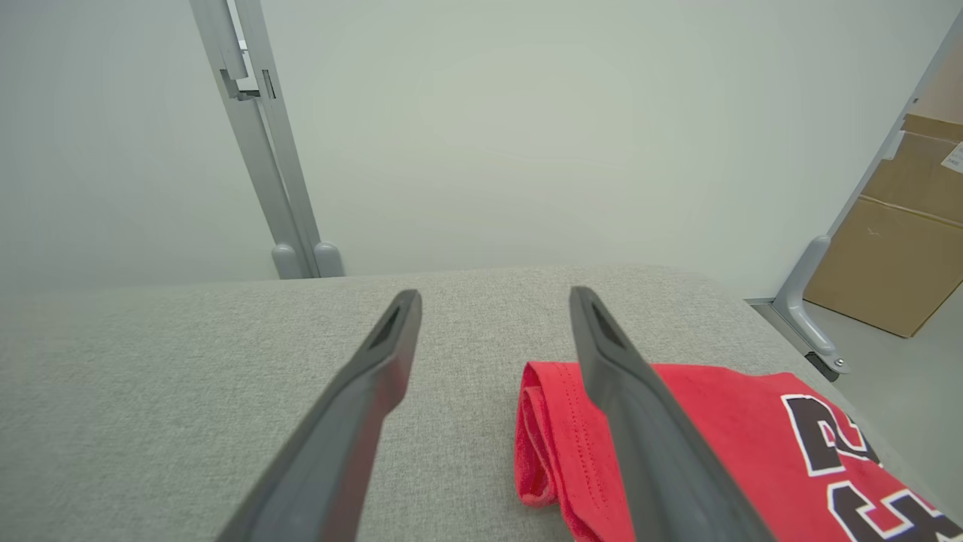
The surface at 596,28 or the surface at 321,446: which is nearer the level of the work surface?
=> the surface at 321,446
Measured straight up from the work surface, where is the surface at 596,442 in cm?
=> 3.7 cm
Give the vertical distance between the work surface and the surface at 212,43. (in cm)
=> 18.6 cm
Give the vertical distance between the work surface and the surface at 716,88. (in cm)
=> 15.1 cm
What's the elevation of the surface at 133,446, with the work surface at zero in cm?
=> 0.0 cm
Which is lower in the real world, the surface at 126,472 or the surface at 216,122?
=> the surface at 126,472
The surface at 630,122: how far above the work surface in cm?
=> 9.8 cm
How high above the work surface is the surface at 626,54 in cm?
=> 18.7 cm
